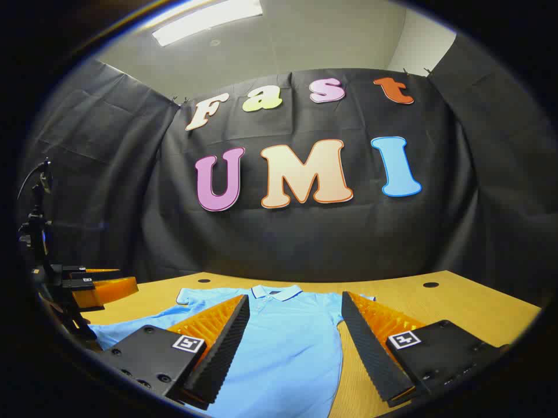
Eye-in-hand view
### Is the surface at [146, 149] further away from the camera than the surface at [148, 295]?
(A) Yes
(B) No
A

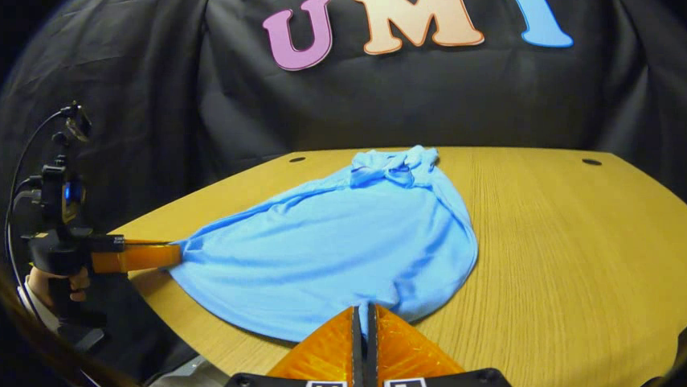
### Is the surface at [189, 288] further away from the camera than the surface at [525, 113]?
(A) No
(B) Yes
A

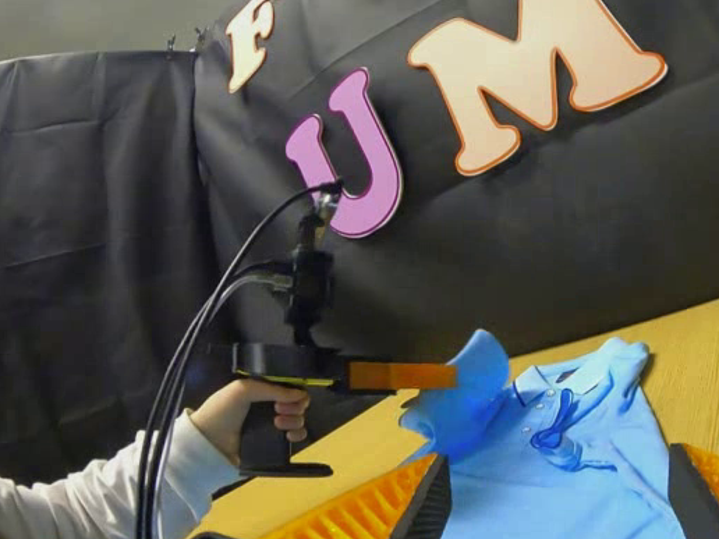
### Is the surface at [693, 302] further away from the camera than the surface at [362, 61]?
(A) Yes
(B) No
B

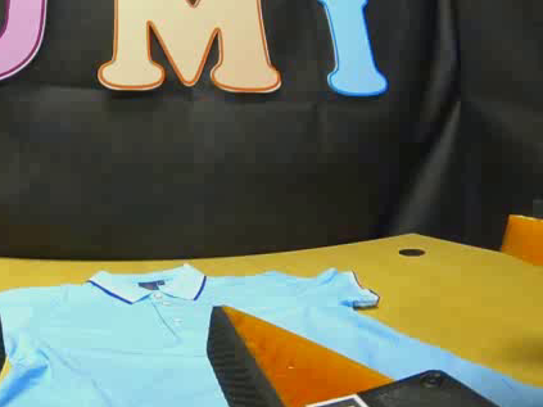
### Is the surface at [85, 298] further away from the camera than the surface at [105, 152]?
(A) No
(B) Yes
A

